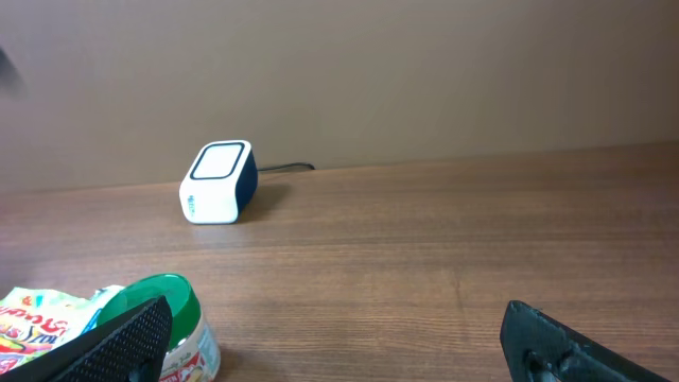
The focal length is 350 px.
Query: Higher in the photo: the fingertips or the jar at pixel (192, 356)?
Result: The fingertips
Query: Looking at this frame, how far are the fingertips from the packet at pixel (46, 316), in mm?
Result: 376 mm
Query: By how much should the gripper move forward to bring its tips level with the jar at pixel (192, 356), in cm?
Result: 9.7 cm
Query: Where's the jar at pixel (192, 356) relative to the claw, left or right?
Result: Left
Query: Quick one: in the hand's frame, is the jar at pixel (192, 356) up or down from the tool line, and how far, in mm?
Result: 135 mm down
